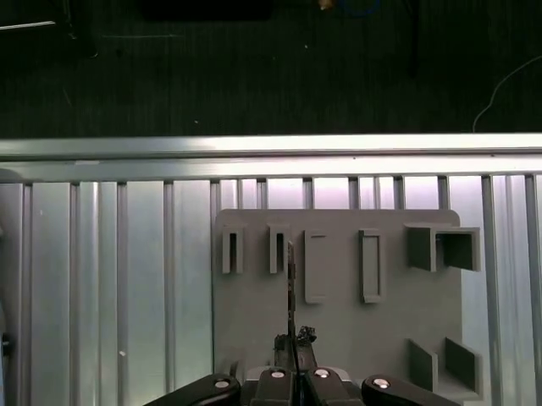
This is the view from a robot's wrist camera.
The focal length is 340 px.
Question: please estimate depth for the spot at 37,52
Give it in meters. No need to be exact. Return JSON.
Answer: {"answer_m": 1.07}

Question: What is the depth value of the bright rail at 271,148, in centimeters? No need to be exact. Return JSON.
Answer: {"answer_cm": 28}

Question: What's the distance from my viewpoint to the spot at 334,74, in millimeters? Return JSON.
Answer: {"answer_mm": 1101}

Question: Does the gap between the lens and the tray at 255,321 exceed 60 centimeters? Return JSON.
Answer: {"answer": false}

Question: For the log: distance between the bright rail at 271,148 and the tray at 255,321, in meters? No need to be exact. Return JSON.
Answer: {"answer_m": 0.14}

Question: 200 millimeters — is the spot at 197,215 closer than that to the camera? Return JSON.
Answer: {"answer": false}

